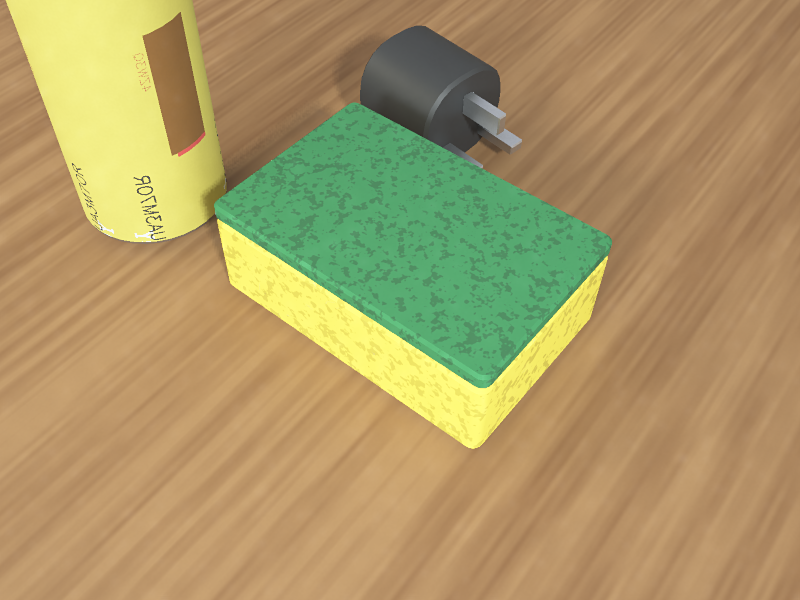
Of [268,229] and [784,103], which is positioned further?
[784,103]

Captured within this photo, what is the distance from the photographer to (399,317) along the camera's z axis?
0.245 meters

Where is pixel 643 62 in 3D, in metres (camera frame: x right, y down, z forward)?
(0.110, -0.107, 0.390)

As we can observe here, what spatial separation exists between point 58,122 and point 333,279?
105 millimetres

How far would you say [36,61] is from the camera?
258 mm

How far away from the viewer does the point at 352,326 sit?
26.1 cm

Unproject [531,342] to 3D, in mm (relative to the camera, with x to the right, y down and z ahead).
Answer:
(38, 12, 249)

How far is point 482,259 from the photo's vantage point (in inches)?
10.21

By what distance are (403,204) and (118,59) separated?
9.5cm

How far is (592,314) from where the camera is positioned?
297mm

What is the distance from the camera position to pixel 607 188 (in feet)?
1.106

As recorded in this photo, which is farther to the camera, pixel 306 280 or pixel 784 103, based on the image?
pixel 784 103

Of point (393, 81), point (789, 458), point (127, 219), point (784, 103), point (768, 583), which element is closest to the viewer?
point (768, 583)

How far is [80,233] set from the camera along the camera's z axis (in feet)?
1.043

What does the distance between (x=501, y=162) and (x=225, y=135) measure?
11.3cm

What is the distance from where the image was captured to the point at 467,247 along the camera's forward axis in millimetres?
262

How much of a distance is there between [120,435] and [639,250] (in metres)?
0.190
